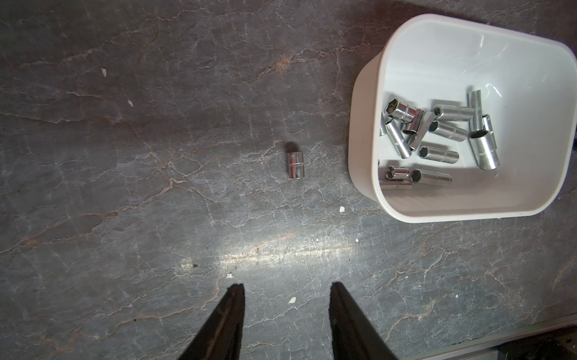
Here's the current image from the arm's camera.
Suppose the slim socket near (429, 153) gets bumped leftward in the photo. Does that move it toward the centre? Yes
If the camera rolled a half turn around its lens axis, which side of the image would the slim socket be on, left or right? Left
